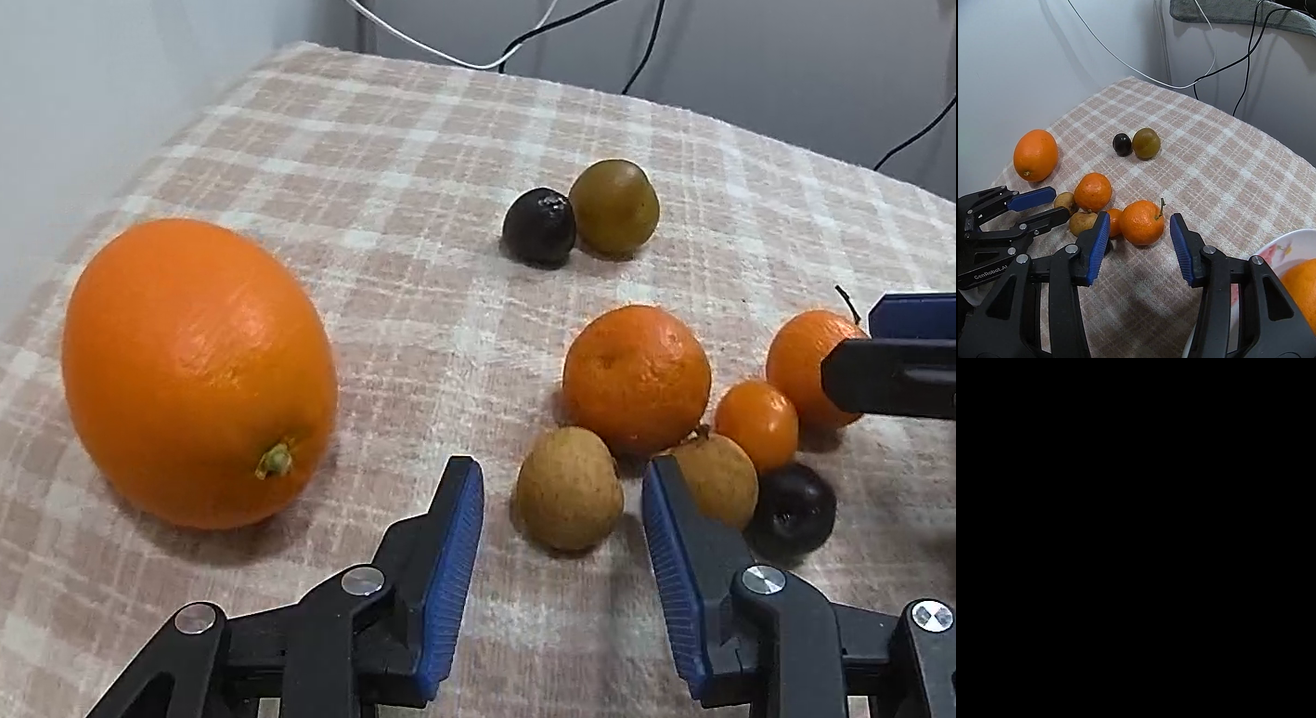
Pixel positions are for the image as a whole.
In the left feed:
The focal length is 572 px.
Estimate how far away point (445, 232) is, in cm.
20.0
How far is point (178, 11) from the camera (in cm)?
19.2
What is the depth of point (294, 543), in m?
0.117
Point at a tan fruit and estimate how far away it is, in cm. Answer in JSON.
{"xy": [570, 489], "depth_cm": 12.3}
